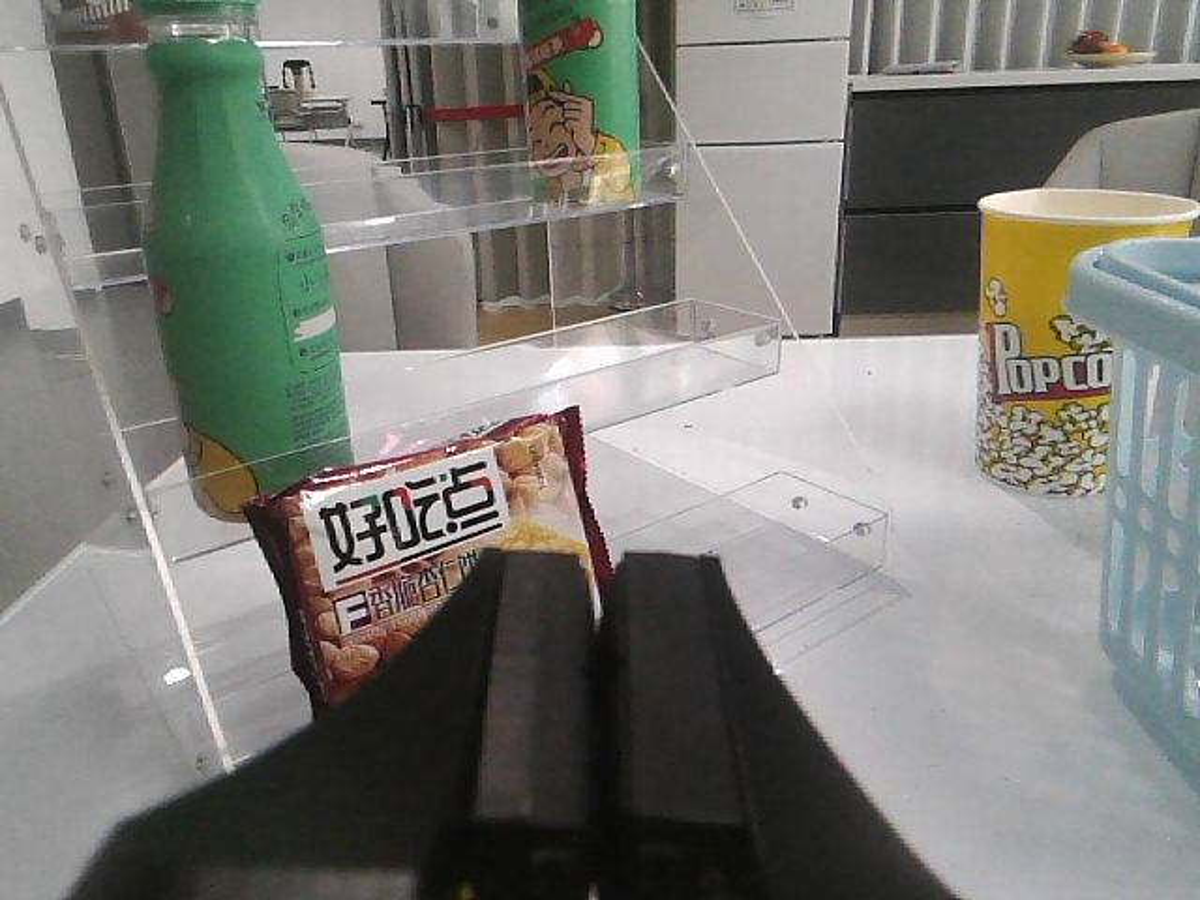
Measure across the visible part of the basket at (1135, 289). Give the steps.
Real span ≈ 19.5 cm
Edge pixels: (1133, 240), (1133, 707)
Span in pixels = 707 - 240 = 467 px
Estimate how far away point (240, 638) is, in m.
0.47
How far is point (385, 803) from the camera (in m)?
0.07
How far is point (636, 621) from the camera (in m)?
0.10
